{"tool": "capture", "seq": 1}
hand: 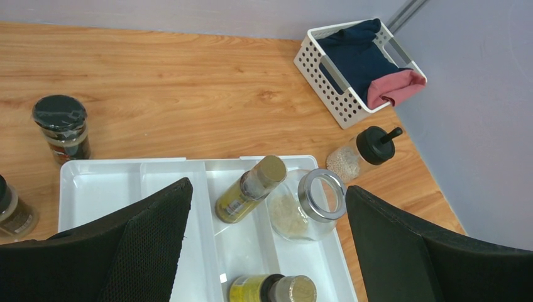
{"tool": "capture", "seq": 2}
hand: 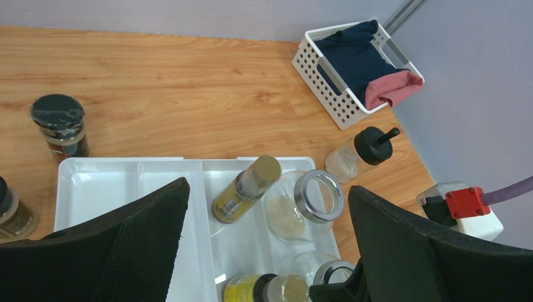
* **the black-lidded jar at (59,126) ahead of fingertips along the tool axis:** 98 mm.
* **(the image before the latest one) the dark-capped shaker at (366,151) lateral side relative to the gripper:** Right.
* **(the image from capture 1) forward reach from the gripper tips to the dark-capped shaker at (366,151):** 200 mm.
